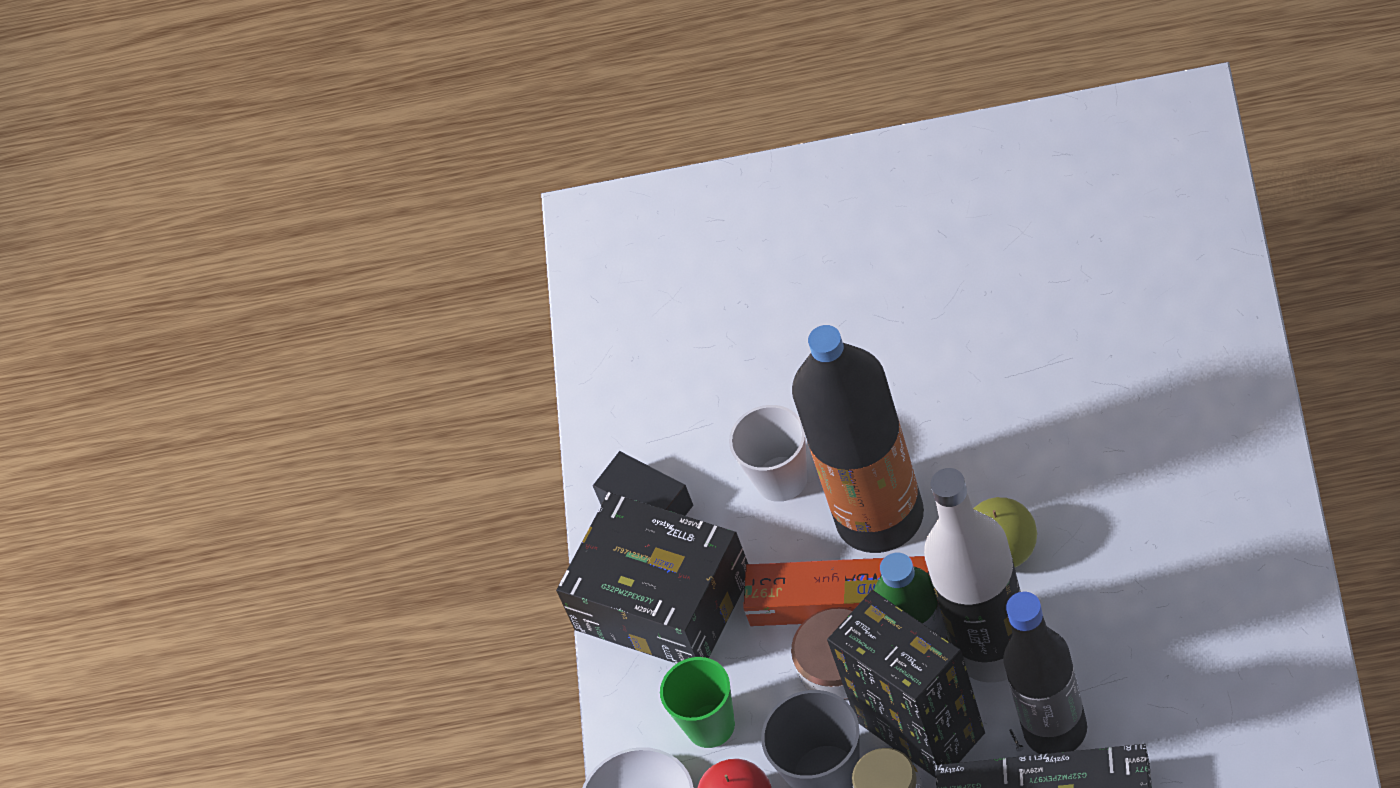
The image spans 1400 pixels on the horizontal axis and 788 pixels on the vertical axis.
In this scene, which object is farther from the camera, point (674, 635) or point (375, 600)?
point (375, 600)

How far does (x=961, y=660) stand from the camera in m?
3.36

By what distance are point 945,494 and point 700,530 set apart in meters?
0.37

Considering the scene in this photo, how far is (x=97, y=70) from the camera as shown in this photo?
198.70 inches

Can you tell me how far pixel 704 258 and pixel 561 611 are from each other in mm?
739

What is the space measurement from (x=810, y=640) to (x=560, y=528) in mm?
1012

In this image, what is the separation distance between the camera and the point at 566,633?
442.0 centimetres

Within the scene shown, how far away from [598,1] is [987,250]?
129.3 cm

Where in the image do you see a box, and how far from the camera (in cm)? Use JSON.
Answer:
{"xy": [653, 580], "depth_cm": 354.6}

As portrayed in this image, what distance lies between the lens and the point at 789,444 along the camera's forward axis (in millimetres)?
3665

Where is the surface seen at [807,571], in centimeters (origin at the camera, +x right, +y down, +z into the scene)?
(10.3, 16.9, 356.8)

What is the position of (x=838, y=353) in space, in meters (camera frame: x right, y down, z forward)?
(0.125, -0.037, 3.377)

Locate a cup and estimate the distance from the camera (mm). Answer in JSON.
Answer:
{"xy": [771, 451], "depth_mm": 3677}

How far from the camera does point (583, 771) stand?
4.31m

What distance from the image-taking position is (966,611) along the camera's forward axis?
11.138 ft

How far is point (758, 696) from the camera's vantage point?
11.641ft

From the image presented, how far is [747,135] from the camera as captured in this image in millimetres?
4766

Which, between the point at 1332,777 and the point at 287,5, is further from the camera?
the point at 287,5

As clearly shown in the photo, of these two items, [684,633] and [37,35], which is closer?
[684,633]
